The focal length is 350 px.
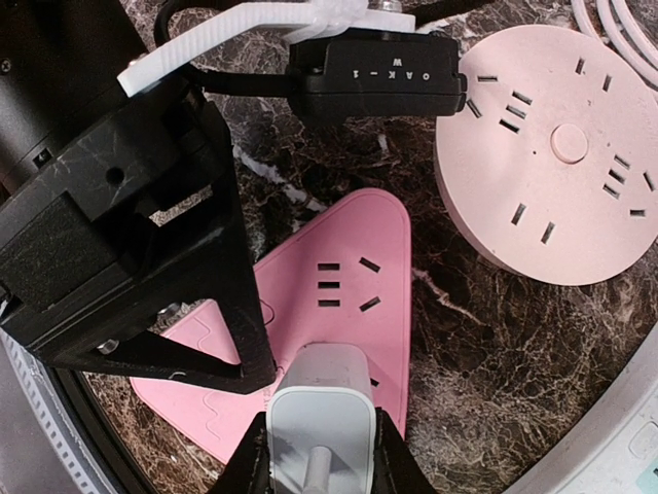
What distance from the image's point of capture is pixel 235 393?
125 mm

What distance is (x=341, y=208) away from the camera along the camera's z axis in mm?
120

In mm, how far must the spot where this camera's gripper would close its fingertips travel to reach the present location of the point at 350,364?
20

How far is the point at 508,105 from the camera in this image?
10.6cm

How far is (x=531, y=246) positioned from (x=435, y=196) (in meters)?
0.049

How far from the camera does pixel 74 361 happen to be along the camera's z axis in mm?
72

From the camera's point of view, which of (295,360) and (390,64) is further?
(295,360)

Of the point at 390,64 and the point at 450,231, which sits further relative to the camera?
the point at 450,231

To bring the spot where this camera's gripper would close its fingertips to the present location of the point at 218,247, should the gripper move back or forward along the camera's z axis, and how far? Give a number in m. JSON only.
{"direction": "back", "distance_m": 0.027}

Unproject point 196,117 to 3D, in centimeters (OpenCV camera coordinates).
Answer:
(-2.9, -3.1, 7.7)

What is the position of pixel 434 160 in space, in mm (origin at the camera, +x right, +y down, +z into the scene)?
(44, -34, 129)

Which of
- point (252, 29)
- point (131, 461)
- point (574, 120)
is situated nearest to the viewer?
point (252, 29)

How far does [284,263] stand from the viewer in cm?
12.2

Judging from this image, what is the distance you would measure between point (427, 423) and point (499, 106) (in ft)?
0.446

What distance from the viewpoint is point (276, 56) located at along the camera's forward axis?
0.164m

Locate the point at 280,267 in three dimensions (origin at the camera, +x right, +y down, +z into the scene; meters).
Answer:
(-0.014, 0.007, 0.123)

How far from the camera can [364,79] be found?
8.3 cm

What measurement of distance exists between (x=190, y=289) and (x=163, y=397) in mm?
87

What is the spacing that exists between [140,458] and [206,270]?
0.222 metres

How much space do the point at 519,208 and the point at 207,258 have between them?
0.324 feet

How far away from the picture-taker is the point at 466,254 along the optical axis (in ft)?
0.454

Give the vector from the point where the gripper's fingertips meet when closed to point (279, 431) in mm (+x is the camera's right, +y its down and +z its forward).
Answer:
(-10, -6, -15)

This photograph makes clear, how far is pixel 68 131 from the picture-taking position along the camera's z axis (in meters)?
0.059

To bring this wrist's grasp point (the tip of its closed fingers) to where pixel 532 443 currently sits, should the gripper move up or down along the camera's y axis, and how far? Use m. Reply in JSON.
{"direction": "down", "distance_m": 0.040}

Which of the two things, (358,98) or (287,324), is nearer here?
(358,98)

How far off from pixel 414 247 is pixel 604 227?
78mm

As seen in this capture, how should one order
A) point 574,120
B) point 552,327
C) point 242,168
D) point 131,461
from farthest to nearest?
point 131,461
point 242,168
point 552,327
point 574,120
